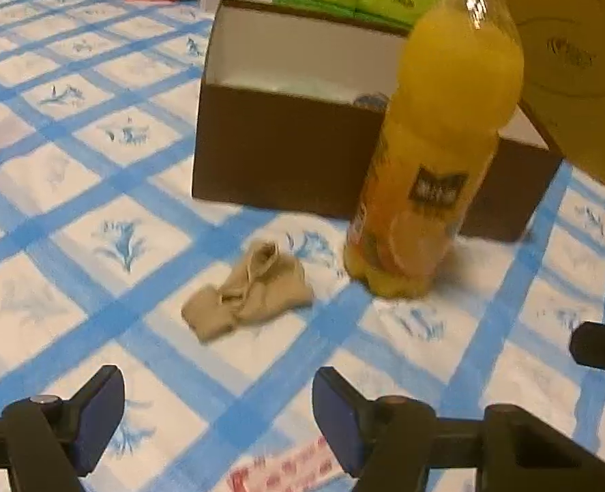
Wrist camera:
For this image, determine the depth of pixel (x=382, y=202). 0.373 m
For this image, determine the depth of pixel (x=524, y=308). 0.442 m
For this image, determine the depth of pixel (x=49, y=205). 0.404 m
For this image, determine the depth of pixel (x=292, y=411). 0.322 m
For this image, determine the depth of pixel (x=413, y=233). 0.373 m
